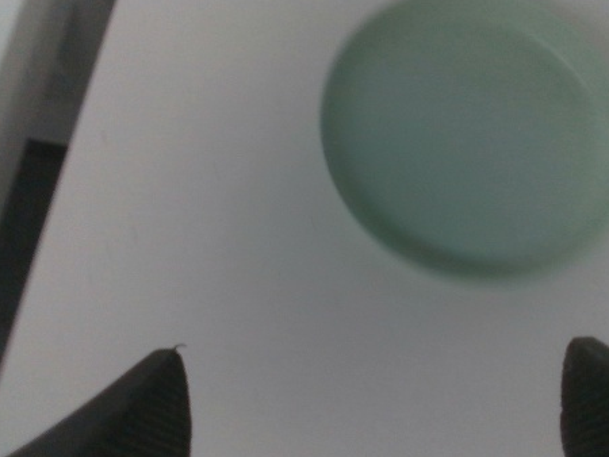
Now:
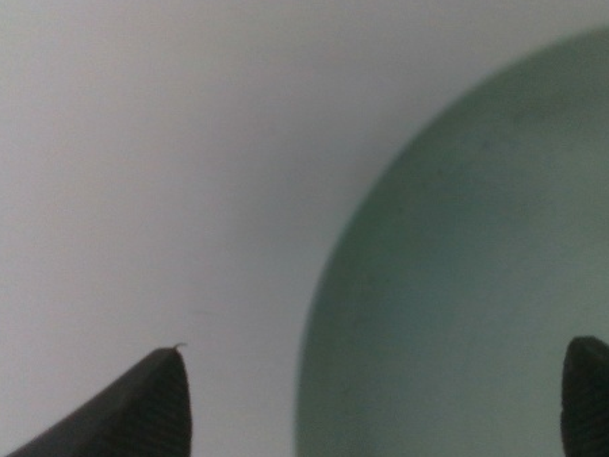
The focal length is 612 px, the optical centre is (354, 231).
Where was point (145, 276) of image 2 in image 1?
[238, 77]
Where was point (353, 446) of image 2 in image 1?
[324, 148]
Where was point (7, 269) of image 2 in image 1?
[179, 71]
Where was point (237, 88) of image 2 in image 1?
[282, 12]
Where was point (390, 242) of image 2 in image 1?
[343, 71]
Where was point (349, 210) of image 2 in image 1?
[326, 57]
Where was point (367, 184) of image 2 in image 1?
[334, 48]
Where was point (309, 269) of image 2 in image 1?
[308, 78]
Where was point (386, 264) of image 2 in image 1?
[341, 80]
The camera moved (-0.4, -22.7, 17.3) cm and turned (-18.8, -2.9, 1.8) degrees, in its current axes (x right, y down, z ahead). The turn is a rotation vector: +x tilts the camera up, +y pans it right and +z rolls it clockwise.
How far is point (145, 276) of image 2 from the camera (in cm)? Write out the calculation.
Same point in image 1: (238, 77)
Lens distortion: small
With the camera's turn undone = (238, 77) rotated by (18.8, 2.9, -1.8) degrees = (246, -158)
Disparity in y = -158 - 276 = -434 px
Pixels from centre = -158 - 231 = -389 px
Depth = (focal length × move down - pixels from centre × move ahead) / disparity = (612 × (-22.7) - (-389) × 17.3) / (-434) = (-13892.4 - (-6729.7)) / (-434) = -7162.7 / (-434) = 16.5 cm
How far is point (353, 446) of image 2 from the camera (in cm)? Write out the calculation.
Same point in image 1: (324, 148)
Lens distortion: small
With the camera's turn undone = (324, 148) rotated by (18.8, 2.9, -1.8) degrees = (347, -74)
Disparity in y = -74 - 446 = -520 px
Pixels from centre = -74 - 231 = -305 px
Depth = (focal length × move down - pixels from centre × move ahead) / disparity = (612 × (-22.7) - (-305) × 17.3) / (-520) = (-13892.4 - (-5276.5)) / (-520) = -8615.9 / (-520) = 16.6 cm
